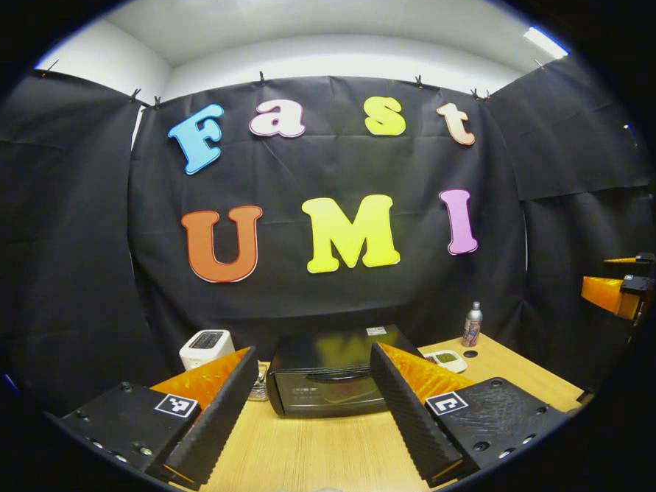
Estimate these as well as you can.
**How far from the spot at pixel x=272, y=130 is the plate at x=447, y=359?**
The Euclidean distance from the plate at x=447, y=359 to the spot at pixel x=272, y=130 measures 108.0 centimeters.

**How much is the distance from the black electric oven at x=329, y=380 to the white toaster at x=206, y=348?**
The segment joining the black electric oven at x=329, y=380 and the white toaster at x=206, y=348 has a length of 36.0 centimeters.

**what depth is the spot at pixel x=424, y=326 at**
Measured from the camera, the spot at pixel x=424, y=326 is 79.9 centimeters away.

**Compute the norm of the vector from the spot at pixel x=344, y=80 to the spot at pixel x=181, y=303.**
The distance separating the spot at pixel x=344, y=80 and the spot at pixel x=181, y=303 is roughly 125.7 centimeters.

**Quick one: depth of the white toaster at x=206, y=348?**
The white toaster at x=206, y=348 appears at a camera distance of 51.1 centimeters.

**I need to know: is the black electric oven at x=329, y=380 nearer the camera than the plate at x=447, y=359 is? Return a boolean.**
True

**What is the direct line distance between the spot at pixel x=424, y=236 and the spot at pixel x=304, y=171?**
The actual distance between the spot at pixel x=424, y=236 and the spot at pixel x=304, y=171 is close to 51.5 centimeters.

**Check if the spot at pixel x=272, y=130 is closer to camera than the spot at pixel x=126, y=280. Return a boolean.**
False

